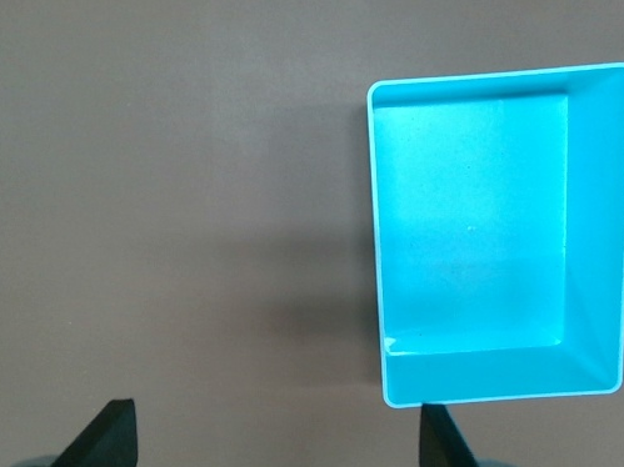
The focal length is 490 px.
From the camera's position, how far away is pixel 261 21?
52.0 cm

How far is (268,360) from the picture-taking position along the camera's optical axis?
0.584 metres

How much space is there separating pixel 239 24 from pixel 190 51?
2.39 inches

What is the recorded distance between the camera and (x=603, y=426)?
59.2 cm

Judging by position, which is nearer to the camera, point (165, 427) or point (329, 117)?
point (329, 117)

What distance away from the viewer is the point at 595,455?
23.57 inches

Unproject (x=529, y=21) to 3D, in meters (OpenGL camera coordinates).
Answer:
(0.233, 0.227, -0.515)

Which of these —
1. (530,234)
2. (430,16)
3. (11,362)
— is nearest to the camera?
(430,16)

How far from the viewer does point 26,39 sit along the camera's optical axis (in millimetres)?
526

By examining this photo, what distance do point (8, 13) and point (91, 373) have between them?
0.421m

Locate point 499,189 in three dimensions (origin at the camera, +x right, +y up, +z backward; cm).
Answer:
(21.2, 5.0, -54.5)

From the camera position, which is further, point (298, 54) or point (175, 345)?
point (175, 345)

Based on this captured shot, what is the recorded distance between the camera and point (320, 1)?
51.5 centimetres

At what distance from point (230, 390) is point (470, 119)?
1.395 feet

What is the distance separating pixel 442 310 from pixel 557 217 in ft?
0.552

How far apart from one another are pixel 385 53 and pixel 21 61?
15.68 inches

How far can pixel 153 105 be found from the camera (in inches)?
21.10

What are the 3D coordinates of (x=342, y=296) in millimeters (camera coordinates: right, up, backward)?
(35, -74, -569)

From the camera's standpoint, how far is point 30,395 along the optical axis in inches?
23.49

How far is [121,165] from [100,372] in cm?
25.6

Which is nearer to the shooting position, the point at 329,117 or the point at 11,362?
the point at 329,117

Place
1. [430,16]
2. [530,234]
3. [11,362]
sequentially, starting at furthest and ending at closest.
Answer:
[11,362] → [530,234] → [430,16]

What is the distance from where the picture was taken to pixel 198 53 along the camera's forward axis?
0.526 metres
